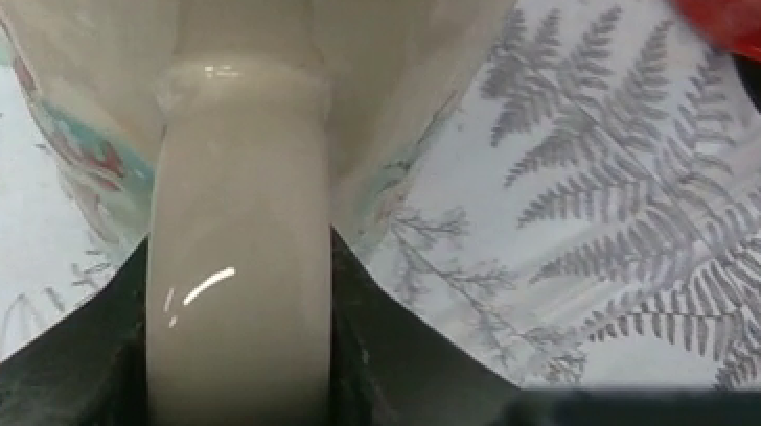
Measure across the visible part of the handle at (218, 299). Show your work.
Real span ≈ 1.8 cm
Edge pixels: (147, 299), (329, 299)
Span in pixels = 329 − 147 = 182 px
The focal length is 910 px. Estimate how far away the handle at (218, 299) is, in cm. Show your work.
Distance from the camera = focal length × real span ÷ span in pixels = 910 × 1.8 ÷ 182 = 9.0 cm
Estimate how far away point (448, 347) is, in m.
0.090
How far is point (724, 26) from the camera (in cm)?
26.9
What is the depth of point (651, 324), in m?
0.274
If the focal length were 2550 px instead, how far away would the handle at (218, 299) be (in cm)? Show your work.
Distance from the camera = focal length × real span ÷ span in pixels = 2550 × 1.8 ÷ 182 = 25.2 cm
